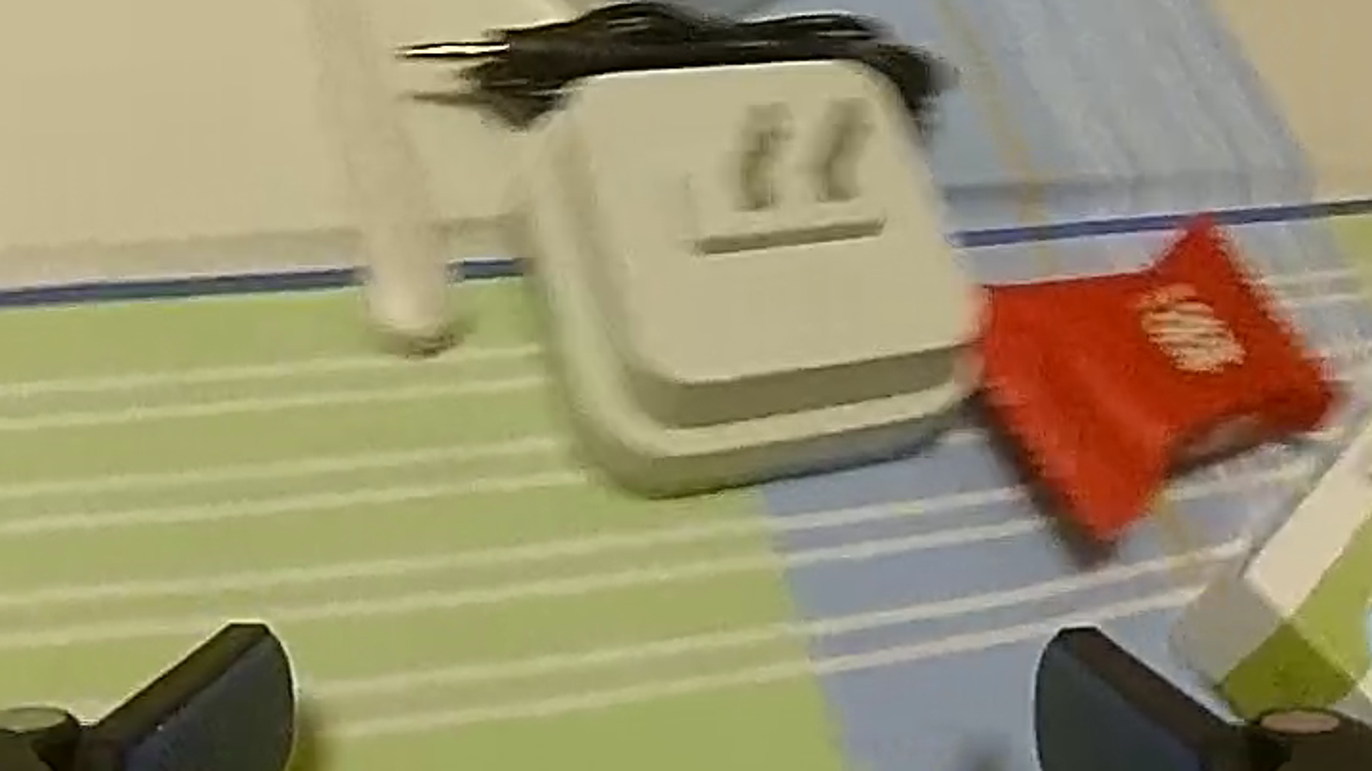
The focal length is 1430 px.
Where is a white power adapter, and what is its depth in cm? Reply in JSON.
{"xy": [758, 300], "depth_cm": 20.2}
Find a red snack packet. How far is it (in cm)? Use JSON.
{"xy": [1119, 378], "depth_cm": 21.7}
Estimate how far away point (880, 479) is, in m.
0.220
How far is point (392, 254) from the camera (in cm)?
22.4
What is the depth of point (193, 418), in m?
0.200
